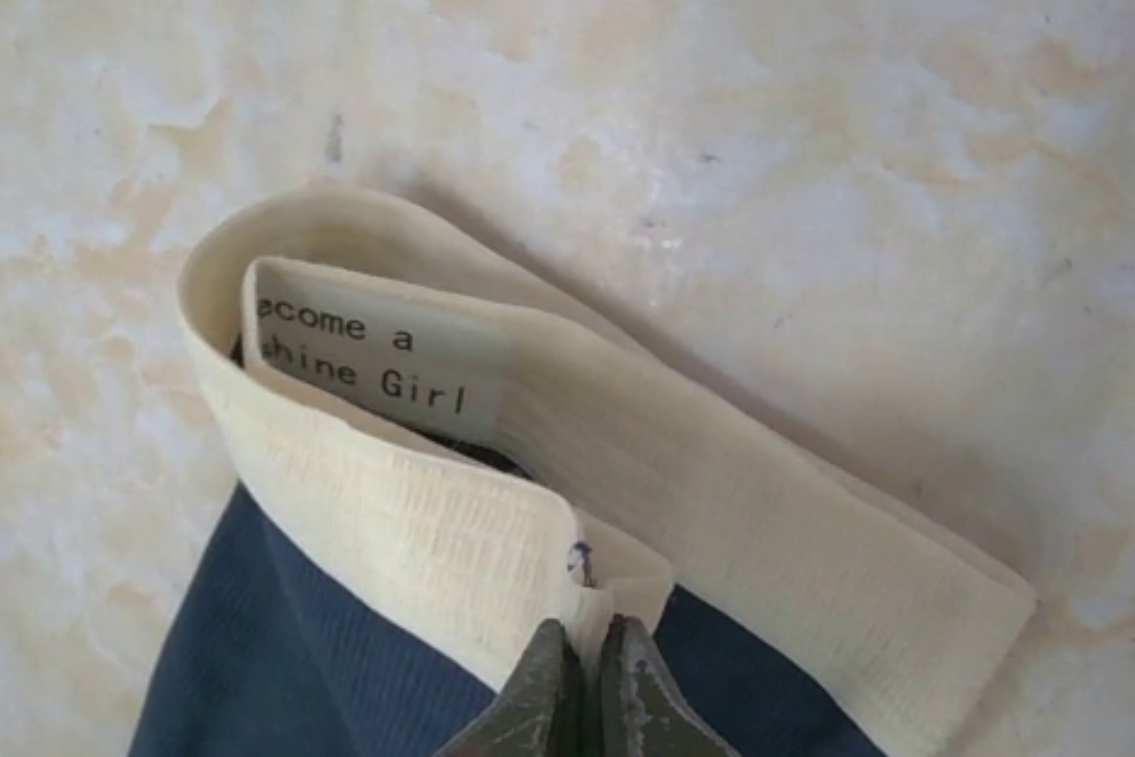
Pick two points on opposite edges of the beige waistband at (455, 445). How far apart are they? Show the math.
Actual size ≈ 15.1 cm
Opposite edges: (181, 277), (939, 744)
Size in the image = √((939 - 181)² + (744 - 277)²) = 890 px
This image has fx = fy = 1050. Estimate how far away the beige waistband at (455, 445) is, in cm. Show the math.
Distance = focal length × actual size / size in the image = 1050 × 15.1 / 890 = 17.8 cm
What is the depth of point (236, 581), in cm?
24.3
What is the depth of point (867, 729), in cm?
17.7
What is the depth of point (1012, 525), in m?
0.160
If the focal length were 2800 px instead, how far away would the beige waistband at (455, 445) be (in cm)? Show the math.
Distance = focal length × actual size / size in the image = 2800 × 15.1 / 890 = 47.5 cm
